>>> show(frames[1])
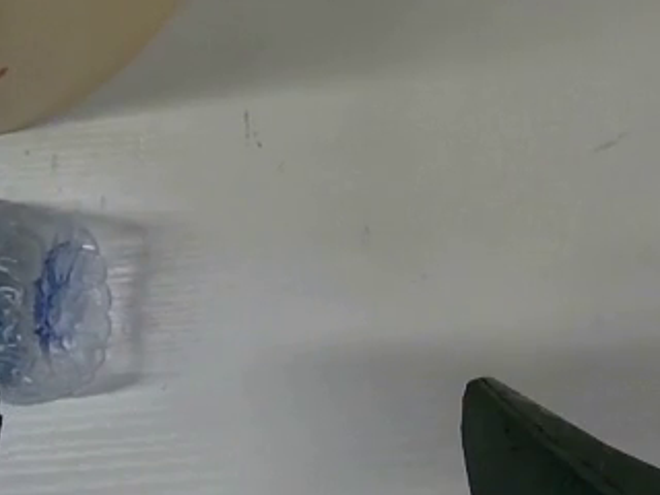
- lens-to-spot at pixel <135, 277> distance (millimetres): 283
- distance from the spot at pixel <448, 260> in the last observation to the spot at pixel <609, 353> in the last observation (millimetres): 62
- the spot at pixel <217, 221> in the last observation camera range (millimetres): 284
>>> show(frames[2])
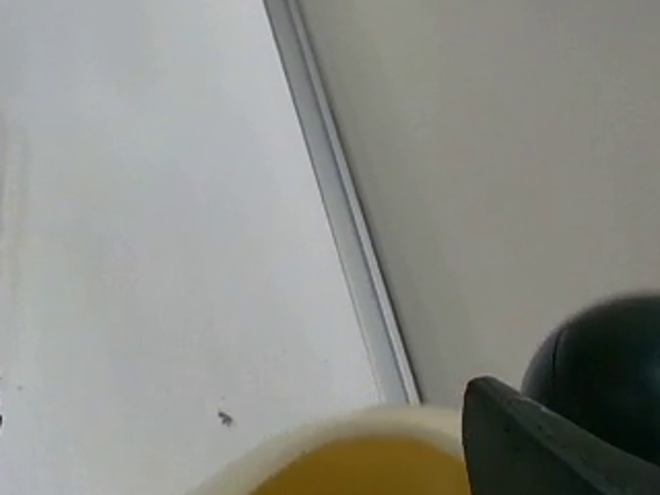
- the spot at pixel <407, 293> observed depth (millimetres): 716
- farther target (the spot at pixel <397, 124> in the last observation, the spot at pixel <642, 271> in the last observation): spot at pixel <397, 124> in the last observation
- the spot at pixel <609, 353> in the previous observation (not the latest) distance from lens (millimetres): 279
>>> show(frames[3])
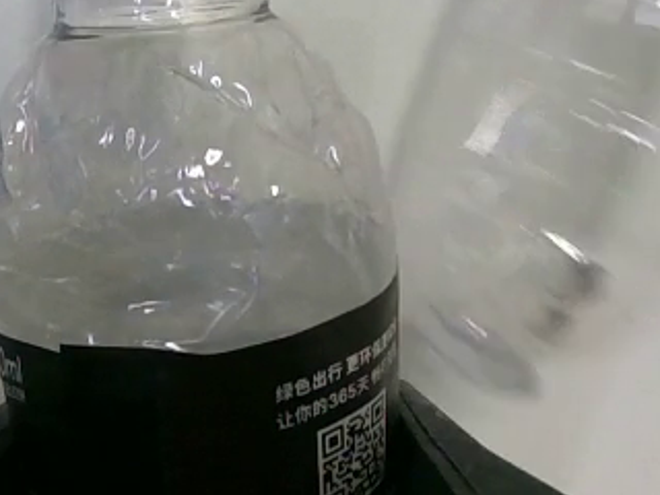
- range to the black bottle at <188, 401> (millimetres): 90
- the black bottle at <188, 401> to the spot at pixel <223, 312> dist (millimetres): 11
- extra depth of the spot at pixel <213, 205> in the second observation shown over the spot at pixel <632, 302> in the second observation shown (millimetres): 428
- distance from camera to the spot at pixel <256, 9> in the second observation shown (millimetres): 831
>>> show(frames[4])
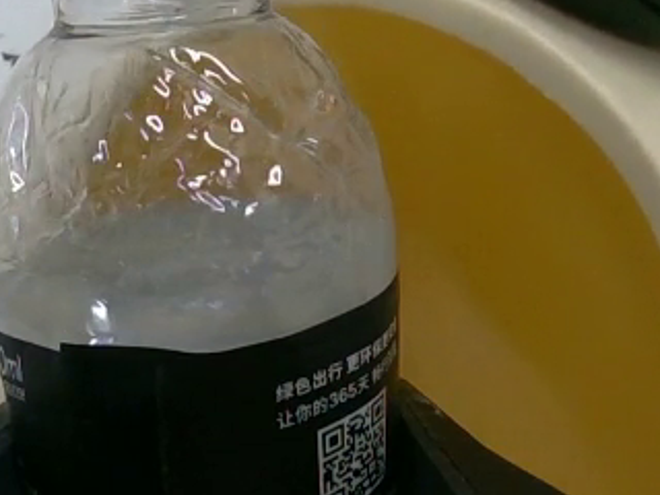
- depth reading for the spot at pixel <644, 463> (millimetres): 147
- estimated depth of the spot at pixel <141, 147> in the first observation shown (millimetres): 286
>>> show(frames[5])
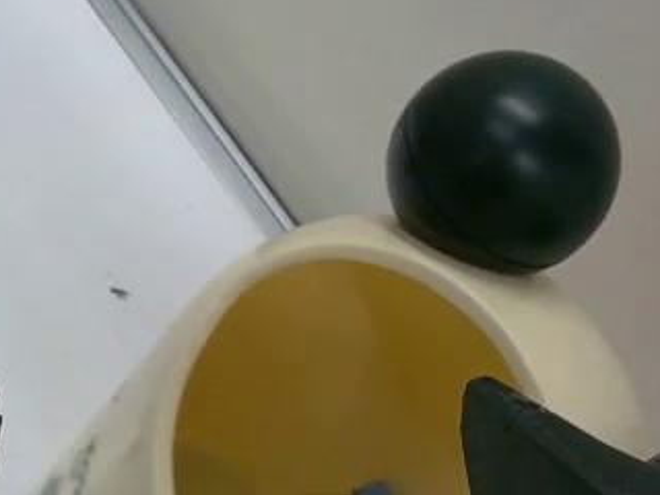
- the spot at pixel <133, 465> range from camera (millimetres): 279
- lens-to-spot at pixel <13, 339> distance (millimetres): 523
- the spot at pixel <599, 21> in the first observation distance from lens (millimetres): 288
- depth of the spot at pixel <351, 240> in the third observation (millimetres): 102
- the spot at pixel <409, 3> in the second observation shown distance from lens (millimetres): 743
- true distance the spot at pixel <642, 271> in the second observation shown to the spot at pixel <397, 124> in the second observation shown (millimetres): 282
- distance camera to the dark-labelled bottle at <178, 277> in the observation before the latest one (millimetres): 94
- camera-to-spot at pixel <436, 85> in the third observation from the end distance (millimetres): 213
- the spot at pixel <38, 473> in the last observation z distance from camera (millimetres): 486
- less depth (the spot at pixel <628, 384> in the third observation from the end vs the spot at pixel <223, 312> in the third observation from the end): spot at pixel <223, 312> in the third observation from the end
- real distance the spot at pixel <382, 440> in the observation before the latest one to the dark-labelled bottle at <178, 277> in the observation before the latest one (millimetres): 42
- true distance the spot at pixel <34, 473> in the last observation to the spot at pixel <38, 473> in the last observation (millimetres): 3
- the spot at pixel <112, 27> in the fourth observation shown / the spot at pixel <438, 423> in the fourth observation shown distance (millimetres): 70
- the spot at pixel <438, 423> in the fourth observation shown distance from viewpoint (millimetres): 117
